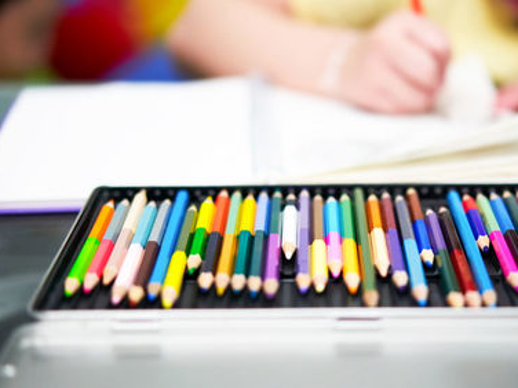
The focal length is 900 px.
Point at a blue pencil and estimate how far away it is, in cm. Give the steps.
Pixel: (471, 249)
Edges: (451, 190), (492, 306)
Size in pixels = sqrt((492 - 451)^2 + (306 - 190)^2) = 123 px
Actual size: about 6.6 cm
Distance = focal length * actual size / size in pixels = 900 * 6.6 / 123 = 48.3 cm
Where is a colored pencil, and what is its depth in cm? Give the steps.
Pixel: (364, 251)
Edges: (357, 187), (371, 306)
Size in pixels = sqrt((371 - 357)^2 + (306 - 187)^2) = 120 px
Actual size: about 6.3 cm
Distance = focal length * actual size / size in pixels = 900 * 6.3 / 120 = 47.2 cm
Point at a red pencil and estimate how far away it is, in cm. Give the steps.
Pixel: (459, 260)
Edges: (441, 207), (474, 306)
Size in pixels = sqrt((474 - 441)^2 + (306 - 207)^2) = 104 px
Actual size: about 5.4 cm
Distance = focal length * actual size / size in pixels = 900 * 5.4 / 104 = 46.7 cm
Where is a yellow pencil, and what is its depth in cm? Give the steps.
Pixel: (178, 262)
Edges: (166, 307), (193, 205)
Size in pixels = sqrt((193 - 166)^2 + (307 - 205)^2) = 106 px
Actual size: about 5.4 cm
Distance = focal length * actual size / size in pixels = 900 * 5.4 / 106 = 45.8 cm
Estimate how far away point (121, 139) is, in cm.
63.0
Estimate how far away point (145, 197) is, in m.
0.539
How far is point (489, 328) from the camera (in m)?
0.452
